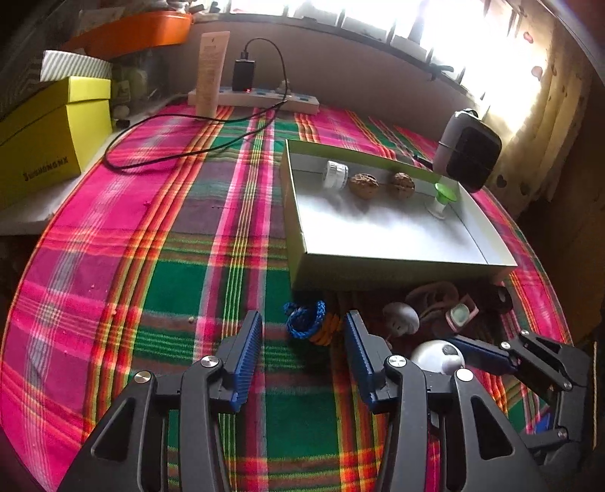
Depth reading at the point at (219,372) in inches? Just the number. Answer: 2.9
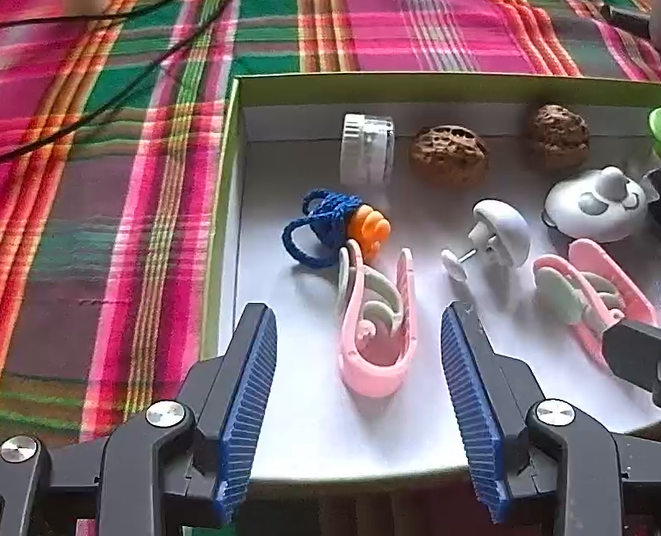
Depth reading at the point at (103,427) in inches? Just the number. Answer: 5.8
